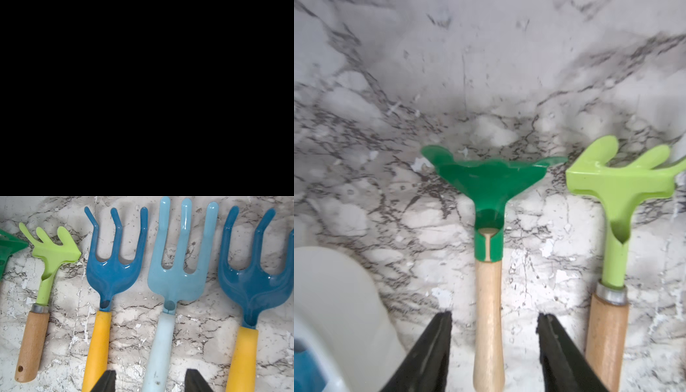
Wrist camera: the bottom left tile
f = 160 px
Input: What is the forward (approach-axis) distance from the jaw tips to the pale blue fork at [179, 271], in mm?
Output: ~105mm
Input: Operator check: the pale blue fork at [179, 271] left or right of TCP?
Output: right
